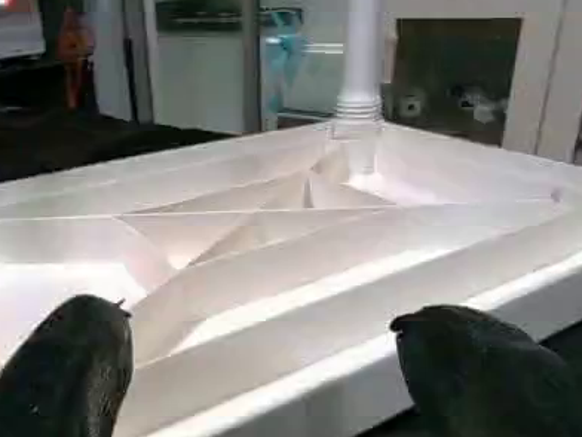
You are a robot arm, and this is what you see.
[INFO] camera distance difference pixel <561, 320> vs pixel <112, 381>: 206 mm
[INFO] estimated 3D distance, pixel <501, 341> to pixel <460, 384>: 8 mm
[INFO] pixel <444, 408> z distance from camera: 88 mm
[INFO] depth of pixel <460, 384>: 85 mm
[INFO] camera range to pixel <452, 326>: 90 mm
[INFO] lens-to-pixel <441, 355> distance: 90 mm
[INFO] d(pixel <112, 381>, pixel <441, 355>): 50 mm
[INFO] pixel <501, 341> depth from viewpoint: 84 mm
